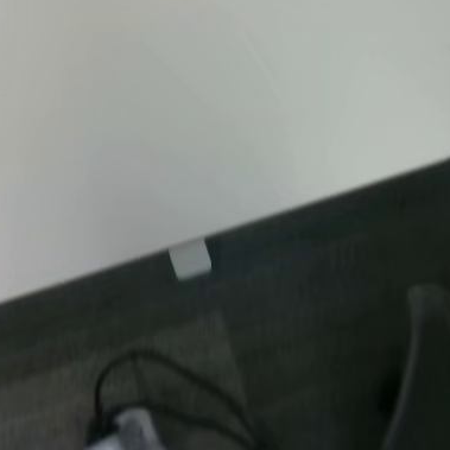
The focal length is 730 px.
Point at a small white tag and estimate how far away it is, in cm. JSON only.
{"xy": [190, 258], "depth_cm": 136.2}
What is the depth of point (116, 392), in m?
1.333
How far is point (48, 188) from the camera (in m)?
0.446
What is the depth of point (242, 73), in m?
0.453
